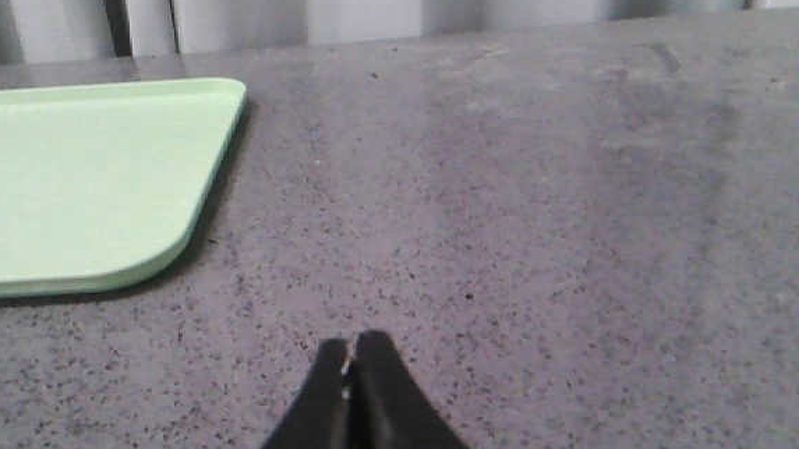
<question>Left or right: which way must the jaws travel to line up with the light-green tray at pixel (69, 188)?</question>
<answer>Left!</answer>
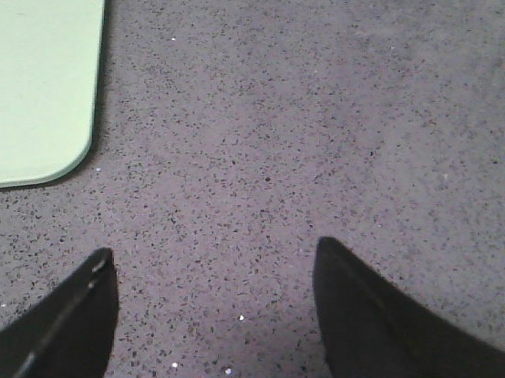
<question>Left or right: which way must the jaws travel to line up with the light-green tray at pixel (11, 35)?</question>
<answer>Left!</answer>
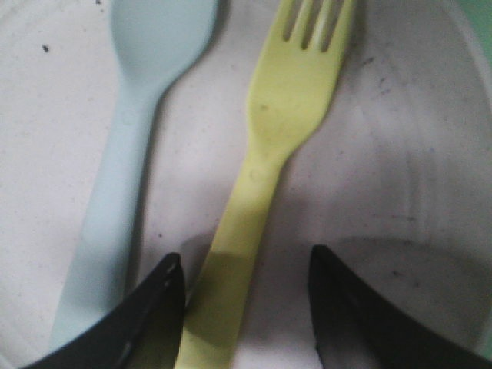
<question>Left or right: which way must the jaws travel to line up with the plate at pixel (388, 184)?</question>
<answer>Right!</answer>
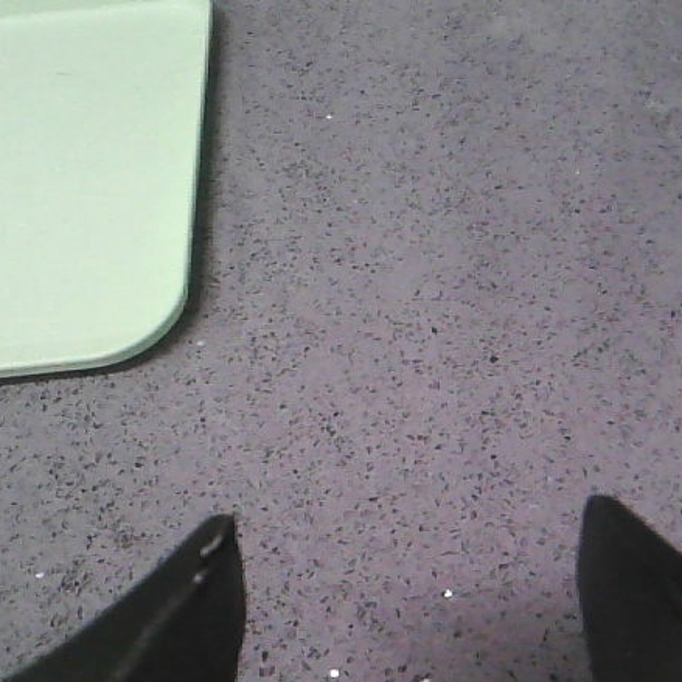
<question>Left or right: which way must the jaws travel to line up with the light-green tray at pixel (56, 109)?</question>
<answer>Left!</answer>
